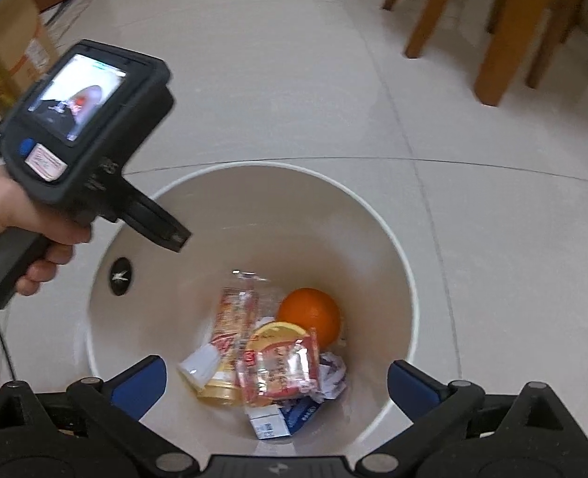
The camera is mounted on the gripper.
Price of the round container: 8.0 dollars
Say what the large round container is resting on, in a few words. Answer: The tiled floor.
What's the camera's distance to the small blue-and-white box located at 290,416 (m)? Just the number. Answer: 0.33
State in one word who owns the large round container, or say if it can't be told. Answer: Unknown
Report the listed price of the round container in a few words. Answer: 8.0 dollars
What's the camera depth reading for the red wrappers located at 281,372 (m)? Just the number. Answer: 0.32
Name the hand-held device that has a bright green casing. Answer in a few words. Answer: None; the hand-held device is black.
